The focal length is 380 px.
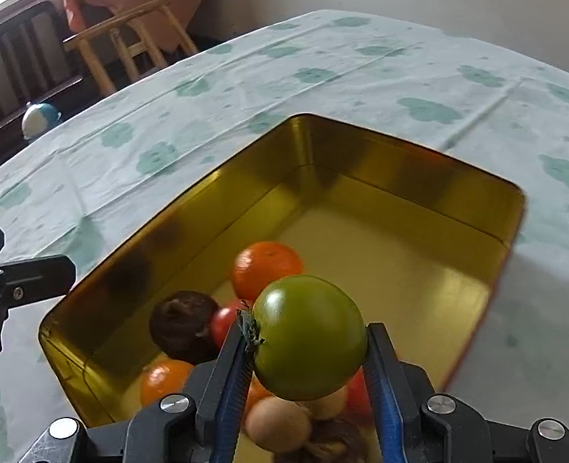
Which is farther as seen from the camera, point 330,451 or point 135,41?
point 135,41

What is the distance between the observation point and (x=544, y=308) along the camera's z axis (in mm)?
182

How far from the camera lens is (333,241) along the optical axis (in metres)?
0.245

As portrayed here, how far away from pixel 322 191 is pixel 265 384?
194mm

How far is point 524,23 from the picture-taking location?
72.9 centimetres

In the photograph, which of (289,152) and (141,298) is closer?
(141,298)

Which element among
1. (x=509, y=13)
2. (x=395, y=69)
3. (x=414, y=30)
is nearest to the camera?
(x=395, y=69)

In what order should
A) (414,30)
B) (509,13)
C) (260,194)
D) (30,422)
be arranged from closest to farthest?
1. (30,422)
2. (260,194)
3. (414,30)
4. (509,13)

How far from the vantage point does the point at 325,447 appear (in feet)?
0.432

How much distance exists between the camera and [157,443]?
0.063 m

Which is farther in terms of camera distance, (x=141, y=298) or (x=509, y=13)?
(x=509, y=13)

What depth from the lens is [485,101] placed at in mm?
349

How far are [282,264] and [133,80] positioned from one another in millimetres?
1101

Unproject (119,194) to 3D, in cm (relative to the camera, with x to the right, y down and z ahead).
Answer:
(-15.1, -3.3, 32.2)

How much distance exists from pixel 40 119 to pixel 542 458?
198.6 centimetres

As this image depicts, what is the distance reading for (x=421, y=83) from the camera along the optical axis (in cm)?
38.8

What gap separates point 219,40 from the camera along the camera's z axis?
220.8 cm

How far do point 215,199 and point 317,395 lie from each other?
17.1 centimetres

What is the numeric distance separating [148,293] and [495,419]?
0.701 ft

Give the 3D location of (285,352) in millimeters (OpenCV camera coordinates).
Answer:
(0, 32, 96)

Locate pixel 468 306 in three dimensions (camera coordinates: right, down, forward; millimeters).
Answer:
(105, 43, 194)

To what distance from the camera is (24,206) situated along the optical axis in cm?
34.4
